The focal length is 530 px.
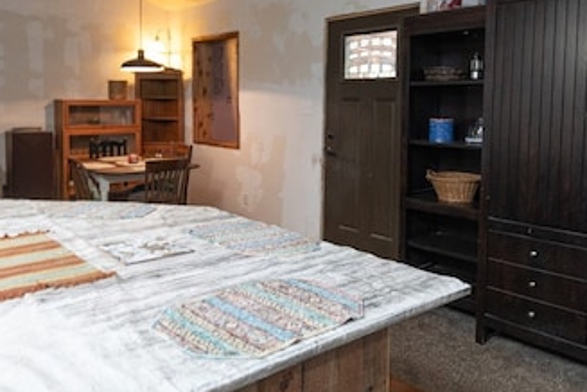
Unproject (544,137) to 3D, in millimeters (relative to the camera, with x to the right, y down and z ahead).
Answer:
(1198, -293, 2666)

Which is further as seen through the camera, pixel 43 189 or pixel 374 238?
pixel 43 189

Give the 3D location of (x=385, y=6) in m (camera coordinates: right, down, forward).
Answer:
(0.64, -1.36, 3.77)

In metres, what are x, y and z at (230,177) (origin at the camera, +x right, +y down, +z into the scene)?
(-0.65, -0.20, 5.34)

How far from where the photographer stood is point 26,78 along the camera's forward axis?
5.00 m

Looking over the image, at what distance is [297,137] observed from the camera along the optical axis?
458cm

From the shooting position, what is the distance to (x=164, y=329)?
966 millimetres

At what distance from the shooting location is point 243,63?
498 cm

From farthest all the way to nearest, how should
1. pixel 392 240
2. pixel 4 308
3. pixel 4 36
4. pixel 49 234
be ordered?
pixel 4 36 > pixel 392 240 > pixel 49 234 > pixel 4 308

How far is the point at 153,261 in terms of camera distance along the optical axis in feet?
4.39

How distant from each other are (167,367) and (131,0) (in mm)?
5465

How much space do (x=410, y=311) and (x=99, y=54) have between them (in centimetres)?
517

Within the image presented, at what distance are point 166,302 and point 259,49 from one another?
13.2 feet

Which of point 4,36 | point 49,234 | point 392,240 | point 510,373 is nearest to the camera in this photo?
point 49,234

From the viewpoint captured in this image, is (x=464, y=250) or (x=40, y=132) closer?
(x=464, y=250)

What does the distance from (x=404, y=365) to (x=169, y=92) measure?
415 cm

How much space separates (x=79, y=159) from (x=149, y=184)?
1.76m

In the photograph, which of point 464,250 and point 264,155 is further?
point 264,155

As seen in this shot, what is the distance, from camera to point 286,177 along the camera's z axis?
187 inches

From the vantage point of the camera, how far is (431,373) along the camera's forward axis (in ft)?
8.78

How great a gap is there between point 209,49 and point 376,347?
4781mm

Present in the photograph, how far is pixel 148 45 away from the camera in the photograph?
225 inches

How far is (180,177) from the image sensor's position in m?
3.84
